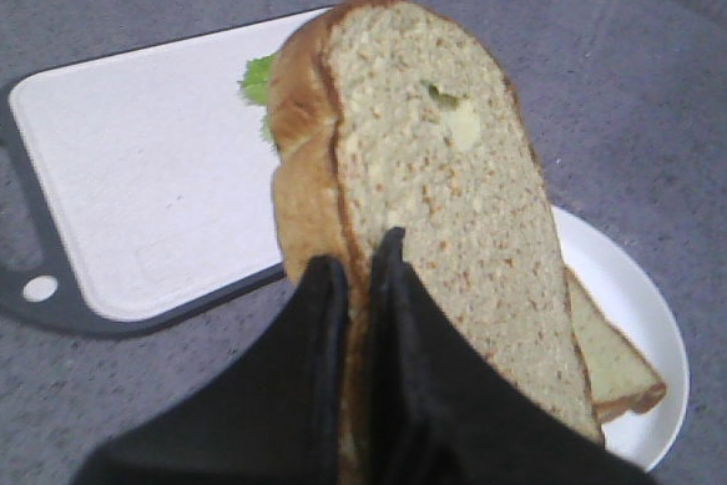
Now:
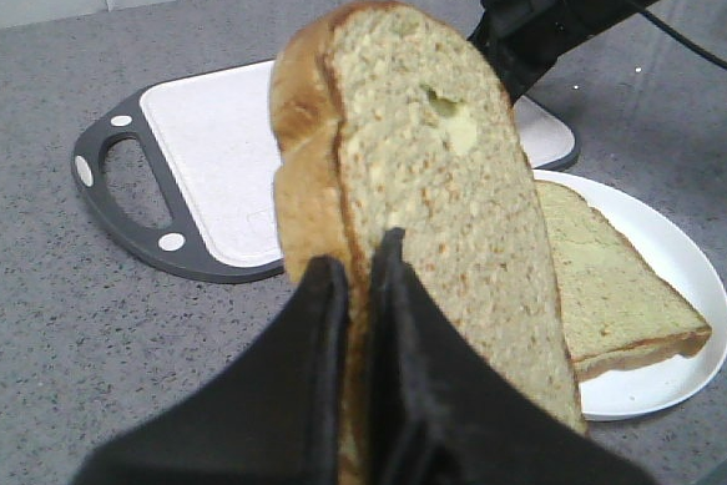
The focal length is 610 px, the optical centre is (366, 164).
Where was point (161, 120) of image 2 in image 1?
[35, 122]
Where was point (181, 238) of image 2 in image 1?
[53, 282]
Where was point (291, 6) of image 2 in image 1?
out of view
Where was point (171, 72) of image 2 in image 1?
[53, 57]
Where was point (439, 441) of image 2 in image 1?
on the gripper
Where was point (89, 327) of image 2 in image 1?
out of view
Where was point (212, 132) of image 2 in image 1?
[99, 137]
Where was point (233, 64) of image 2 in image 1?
[131, 44]
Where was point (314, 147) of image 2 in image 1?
moved
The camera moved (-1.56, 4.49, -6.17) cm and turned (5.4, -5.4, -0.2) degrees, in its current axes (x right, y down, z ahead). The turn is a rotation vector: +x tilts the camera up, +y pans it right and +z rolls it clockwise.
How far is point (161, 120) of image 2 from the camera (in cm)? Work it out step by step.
Match in image 1: (35, 122)
Lens distortion: small
Corrected for the turn = (35, 122) rotated by (-5.4, 5.4, 0.2) degrees = (107, 179)
Disparity in y = 179 - 120 = 59 px
Pixels from centre = 179 - 164 = 15 px
Depth = (focal length * move down - pixels from centre * move ahead) / disparity = (610 * 4.49 - 15 * (-6.17)) / 59 = (2738.9 - (-92.55)) / 59 = 2831.45 / 59 = 48.0 cm
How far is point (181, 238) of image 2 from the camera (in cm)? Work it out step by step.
Match in image 1: (53, 282)
Lens distortion: small
Corrected for the turn = (53, 282) rotated by (-5.4, 5.4, 0.2) degrees = (116, 336)
Disparity in y = 336 - 238 = 98 px
Pixels from centre = 336 - 164 = 172 px
Depth = (focal length * move down - pixels from centre * move ahead) / disparity = (610 * 4.49 - 172 * (-6.17)) / 98 = (2738.9 - (-1061.24)) / 98 = 3800.14 / 98 = 38.8 cm
